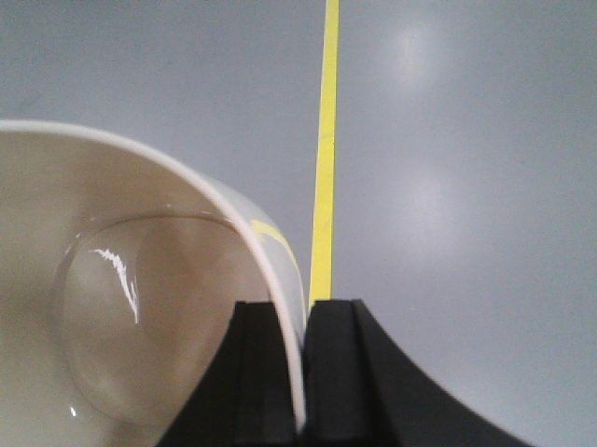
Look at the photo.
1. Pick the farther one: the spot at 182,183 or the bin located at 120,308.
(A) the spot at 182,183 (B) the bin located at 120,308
(B) the bin located at 120,308
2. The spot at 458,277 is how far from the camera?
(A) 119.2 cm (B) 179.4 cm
(A) 119.2 cm
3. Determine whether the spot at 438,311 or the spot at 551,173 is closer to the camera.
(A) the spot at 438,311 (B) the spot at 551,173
(A) the spot at 438,311
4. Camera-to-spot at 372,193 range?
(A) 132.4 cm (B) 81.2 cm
(A) 132.4 cm
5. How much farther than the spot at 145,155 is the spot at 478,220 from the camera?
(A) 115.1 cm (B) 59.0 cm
(A) 115.1 cm
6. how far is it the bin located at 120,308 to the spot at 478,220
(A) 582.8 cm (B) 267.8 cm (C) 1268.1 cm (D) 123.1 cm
(D) 123.1 cm
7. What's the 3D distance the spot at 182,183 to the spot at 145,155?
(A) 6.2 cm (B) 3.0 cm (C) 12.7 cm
(B) 3.0 cm
